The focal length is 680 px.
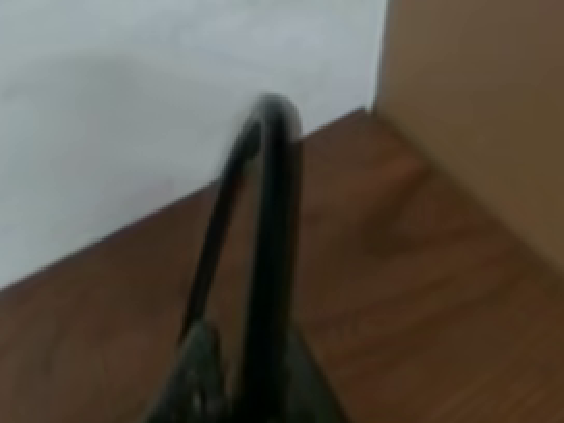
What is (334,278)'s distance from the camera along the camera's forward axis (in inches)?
15.74

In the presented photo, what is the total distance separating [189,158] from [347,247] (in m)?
0.111

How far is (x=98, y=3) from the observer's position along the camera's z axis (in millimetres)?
304

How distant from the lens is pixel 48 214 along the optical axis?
37.4 cm

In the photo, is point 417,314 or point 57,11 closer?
point 57,11

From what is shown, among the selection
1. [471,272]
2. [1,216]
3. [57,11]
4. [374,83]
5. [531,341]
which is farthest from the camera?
[374,83]

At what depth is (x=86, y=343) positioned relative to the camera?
37.3 centimetres

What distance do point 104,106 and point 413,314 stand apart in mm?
204

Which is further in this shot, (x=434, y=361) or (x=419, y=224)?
(x=419, y=224)

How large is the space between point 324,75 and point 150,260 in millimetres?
165

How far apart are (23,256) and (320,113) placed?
0.217 metres

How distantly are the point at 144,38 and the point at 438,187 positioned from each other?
215 millimetres

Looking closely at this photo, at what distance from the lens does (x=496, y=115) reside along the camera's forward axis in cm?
39.4

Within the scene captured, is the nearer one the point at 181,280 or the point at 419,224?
the point at 181,280

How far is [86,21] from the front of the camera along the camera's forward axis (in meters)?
0.306

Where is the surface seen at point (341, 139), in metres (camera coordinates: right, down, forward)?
(0.040, -0.050, 0.471)

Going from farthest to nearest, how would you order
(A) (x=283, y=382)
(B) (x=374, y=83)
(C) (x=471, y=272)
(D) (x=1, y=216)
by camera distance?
(B) (x=374, y=83) → (C) (x=471, y=272) → (D) (x=1, y=216) → (A) (x=283, y=382)

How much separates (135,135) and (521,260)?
0.236m

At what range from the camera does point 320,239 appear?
0.418 metres

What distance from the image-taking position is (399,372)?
1.198 feet

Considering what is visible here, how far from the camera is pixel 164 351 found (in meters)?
0.371

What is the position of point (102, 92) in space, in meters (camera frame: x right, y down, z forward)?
(-0.093, -0.062, 0.340)

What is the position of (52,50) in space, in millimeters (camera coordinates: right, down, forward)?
(-109, -76, 306)
